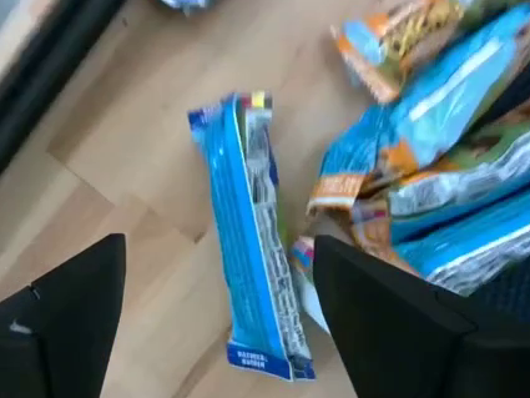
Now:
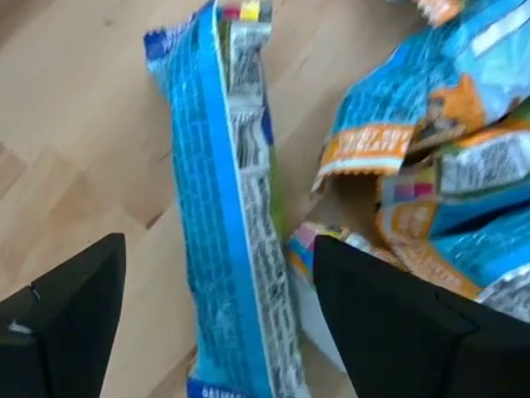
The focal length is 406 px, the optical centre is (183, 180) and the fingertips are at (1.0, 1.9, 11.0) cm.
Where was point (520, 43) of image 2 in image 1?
[441, 113]
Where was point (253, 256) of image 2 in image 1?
[266, 260]
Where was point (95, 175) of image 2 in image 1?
[159, 209]
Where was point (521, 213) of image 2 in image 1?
[451, 226]
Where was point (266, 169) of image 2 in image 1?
[273, 202]
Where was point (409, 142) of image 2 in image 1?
[361, 186]
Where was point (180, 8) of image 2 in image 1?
[212, 93]
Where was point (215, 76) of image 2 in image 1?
[236, 148]
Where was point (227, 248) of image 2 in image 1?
[249, 255]
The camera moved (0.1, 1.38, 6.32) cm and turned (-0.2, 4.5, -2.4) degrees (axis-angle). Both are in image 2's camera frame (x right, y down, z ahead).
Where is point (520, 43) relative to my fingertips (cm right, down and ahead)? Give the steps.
In image 1: (441, 113)
Lens distortion: small
Without the rotation = (441, 113) rotated by (0.2, -4.5, 2.4) degrees = (401, 124)
Shift in x = 401 − 520 = -119 px
Pixels from centre = 401 − 183 = 218 px
Depth = (focal length × move right − pixels from centre × move ahead) ÷ shift = (406 × 0.1 − 218 × 6.32) ÷ (-119) = (40.6 − 1377.76) ÷ (-119) = -1337.16 ÷ (-119) = 11.2 cm
Right of the camera = (x − centre x) × depth ÷ focal length = (520 − 183) × 11.2 ÷ 406 = 9.3 cm
Down from the camera = (y − centre y) × depth ÷ focal length = (43 − 180) × 11.2 ÷ 406 = -3.8 cm
From the fingertips = (right, down, depth) − fingertips = (9.3, -3.8, 11.2) − (1.0, 1.9, 11.0) = (8.3, -5.7, 0.2) cm
Would the fingertips close on that exact spot? no
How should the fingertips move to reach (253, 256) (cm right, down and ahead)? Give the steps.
In image 1: (266, 260)
Lens distortion: small
Without the rotation = (266, 260) rotated by (0.2, -4.5, 2.4) degrees = (230, 260)
Shift in x = 230 − 253 = -23 px
Pixels from centre = 230 − 183 = 47 px
Depth = (focal length × move right − pixels from centre × move ahead) ÷ shift = (406 × 0.1 − 47 × 6.32) ÷ (-23) = (40.6 − 297.04) ÷ (-23) = -256.44 ÷ (-23) = 11.1 cm
Right of the camera = (x − centre x) × depth ÷ focal length = (253 − 183) × 11.1 ÷ 406 = 1.9 cm
Down from the camera = (y − centre y) × depth ÷ focal length = (256 − 180) × 11.1 ÷ 406 = 2.1 cm
From the fingertips = (right, down, depth) − fingertips = (1.9, 2.1, 11.1) − (1.0, 1.9, 11.0) = (0.9, 0.2, 0.1) cm
Would the fingertips close on that exact spot? yes
